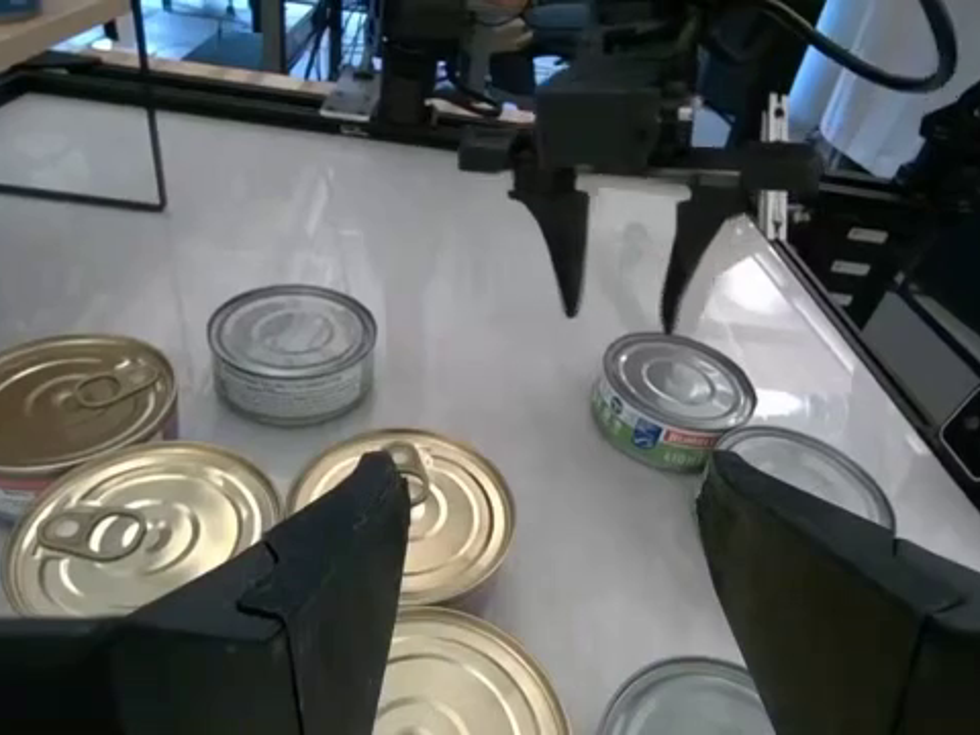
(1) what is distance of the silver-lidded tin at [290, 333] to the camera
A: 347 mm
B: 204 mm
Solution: A
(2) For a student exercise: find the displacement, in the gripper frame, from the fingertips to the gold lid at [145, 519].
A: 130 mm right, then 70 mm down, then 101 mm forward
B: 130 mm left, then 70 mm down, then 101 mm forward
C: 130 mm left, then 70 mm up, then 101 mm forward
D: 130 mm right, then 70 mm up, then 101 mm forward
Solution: B
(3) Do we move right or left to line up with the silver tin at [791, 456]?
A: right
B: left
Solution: A
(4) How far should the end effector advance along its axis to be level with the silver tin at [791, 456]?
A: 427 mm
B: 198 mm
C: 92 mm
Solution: B
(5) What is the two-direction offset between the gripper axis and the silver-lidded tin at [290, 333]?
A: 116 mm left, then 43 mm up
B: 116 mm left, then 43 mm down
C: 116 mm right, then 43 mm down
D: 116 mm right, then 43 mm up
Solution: B
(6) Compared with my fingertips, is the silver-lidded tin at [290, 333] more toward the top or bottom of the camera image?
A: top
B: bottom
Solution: A
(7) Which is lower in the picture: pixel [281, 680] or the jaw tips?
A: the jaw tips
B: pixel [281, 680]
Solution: B
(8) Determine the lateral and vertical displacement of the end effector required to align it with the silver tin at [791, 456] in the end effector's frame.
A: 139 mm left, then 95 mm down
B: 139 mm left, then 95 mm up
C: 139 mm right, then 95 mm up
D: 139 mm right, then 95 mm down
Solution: D
